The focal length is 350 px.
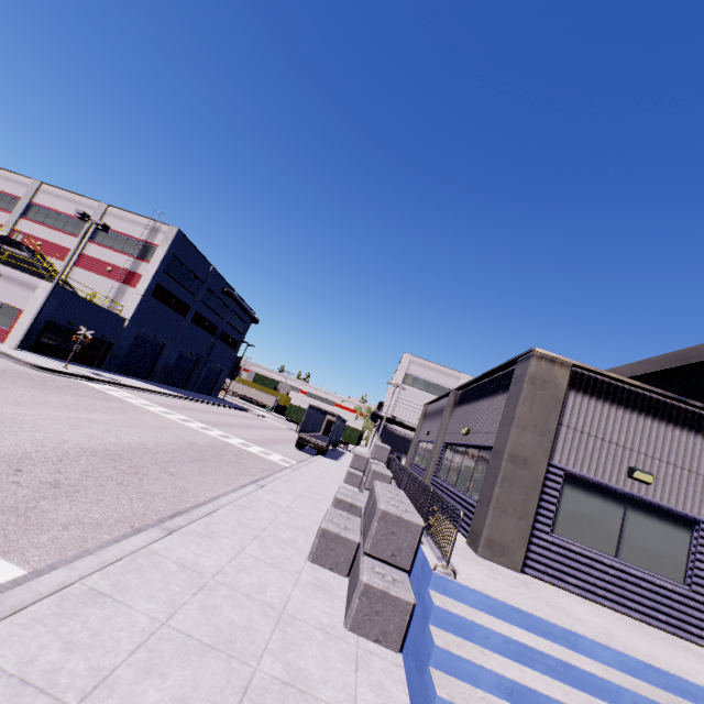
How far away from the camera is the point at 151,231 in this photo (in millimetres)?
34562

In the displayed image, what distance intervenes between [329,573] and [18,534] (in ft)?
17.9

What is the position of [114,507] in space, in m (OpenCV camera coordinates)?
(-4.97, 3.26, 7.38)

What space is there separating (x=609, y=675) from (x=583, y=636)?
18.6 inches

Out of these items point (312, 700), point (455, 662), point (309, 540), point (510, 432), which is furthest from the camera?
point (309, 540)

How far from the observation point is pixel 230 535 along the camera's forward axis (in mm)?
7539

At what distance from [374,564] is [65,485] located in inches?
263

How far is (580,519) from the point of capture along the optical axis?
8203 mm

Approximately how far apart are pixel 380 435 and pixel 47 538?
134 ft

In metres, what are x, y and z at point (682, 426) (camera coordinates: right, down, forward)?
(7.96, 1.79, 8.48)

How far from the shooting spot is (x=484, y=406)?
1189 centimetres

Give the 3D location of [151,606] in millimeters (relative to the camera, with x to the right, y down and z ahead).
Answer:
(-2575, 3267, 4516)

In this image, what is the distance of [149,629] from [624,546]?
31.3 feet

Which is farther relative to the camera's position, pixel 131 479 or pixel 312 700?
pixel 131 479

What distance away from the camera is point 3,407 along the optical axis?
1109cm

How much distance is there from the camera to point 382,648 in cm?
556

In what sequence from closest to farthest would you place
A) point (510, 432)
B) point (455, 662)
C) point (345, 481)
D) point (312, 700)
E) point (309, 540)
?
point (312, 700) → point (455, 662) → point (510, 432) → point (309, 540) → point (345, 481)

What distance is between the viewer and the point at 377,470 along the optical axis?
1526cm

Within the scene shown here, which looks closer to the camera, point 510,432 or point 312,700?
point 312,700

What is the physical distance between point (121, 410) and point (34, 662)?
55.5 ft

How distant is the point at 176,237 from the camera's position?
34.4 meters

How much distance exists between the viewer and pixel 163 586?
197 inches

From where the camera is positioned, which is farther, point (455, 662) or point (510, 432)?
point (510, 432)
